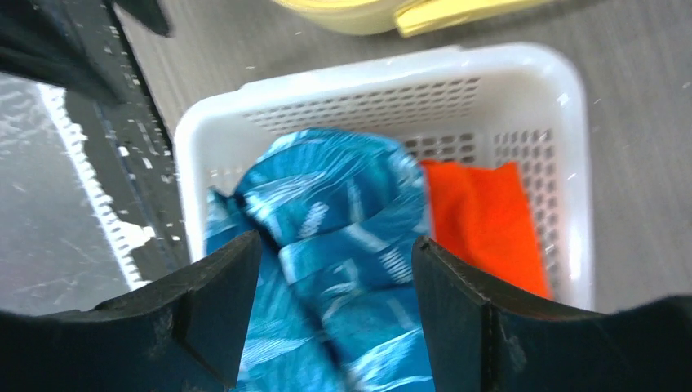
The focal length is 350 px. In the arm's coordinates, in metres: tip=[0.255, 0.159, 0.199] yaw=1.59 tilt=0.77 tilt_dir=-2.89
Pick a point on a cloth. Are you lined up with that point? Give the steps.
Cloth: pixel (479, 204)
Spot straight below the gripper: (353, 223)
Gap right in the image ~ 0.070 m
Gap up in the image ~ 0.008 m
Image right, in the arm's axes = (cos(yaw), sin(yaw)) = (cos(1.59), sin(1.59)) = (-0.019, 1.000)
Image up, in the arm's axes = (-sin(yaw), cos(yaw)) = (-1.000, -0.019)
Move = gap right * image right + gap up * image up = 0.070 * (-0.019, 1.000) + 0.008 * (-1.000, -0.019) = (-0.009, 0.070) m
New position = tip + move = (0.255, 0.159) + (-0.009, 0.070) = (0.246, 0.229) m
Length of the move = sqrt((-0.009)**2 + 0.070**2) = 0.071 m
Lined up (within 0.02 m)? 0.071 >= 0.02, so no
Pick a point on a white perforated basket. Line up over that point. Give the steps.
White perforated basket: pixel (479, 106)
Spot straight below the gripper: (353, 223)
Gap right in the image ~ 0.077 m
Gap up in the image ~ 0.073 m
Image right, in the arm's axes = (cos(yaw), sin(yaw)) = (cos(1.59), sin(1.59)) = (-0.019, 1.000)
Image up, in the arm's axes = (-sin(yaw), cos(yaw)) = (-1.000, -0.019)
Move = gap right * image right + gap up * image up = 0.077 * (-0.019, 1.000) + 0.073 * (-1.000, -0.019) = (-0.074, 0.076) m
New position = tip + move = (0.255, 0.159) + (-0.074, 0.076) = (0.181, 0.235) m
Length of the move = sqrt((-0.074)**2 + 0.076**2) = 0.106 m
Lined up already (within 0.02 m)? 0.106 >= 0.02, so no
